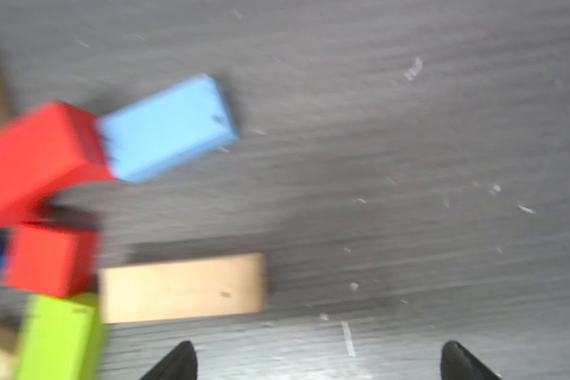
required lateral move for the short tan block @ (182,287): left
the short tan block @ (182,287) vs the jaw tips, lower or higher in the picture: higher
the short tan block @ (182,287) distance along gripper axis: 32 mm
